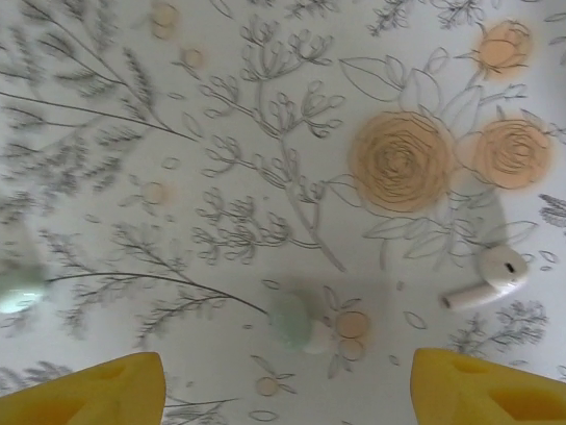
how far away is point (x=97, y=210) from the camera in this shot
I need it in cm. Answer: ~16.4 cm
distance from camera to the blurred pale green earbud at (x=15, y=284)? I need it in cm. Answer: ~15.6 cm
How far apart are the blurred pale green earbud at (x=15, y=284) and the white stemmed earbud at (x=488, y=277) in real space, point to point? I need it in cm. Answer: ~17.9 cm
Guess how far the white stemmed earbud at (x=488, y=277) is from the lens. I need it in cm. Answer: ~14.7 cm
